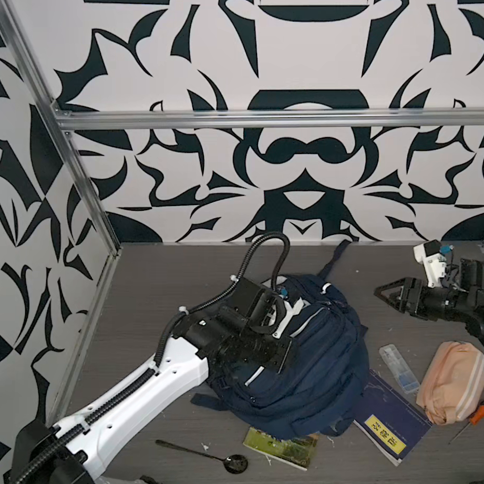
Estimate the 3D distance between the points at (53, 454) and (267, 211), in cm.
90.9
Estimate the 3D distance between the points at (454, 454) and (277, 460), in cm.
37.9
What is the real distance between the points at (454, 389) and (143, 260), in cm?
94.4
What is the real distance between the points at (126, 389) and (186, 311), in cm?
15.5
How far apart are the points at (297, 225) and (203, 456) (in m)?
0.711
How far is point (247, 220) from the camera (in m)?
1.229
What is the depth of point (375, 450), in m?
0.848
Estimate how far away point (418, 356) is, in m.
0.991
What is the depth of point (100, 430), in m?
0.431
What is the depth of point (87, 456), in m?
0.412
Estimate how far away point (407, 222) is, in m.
1.241
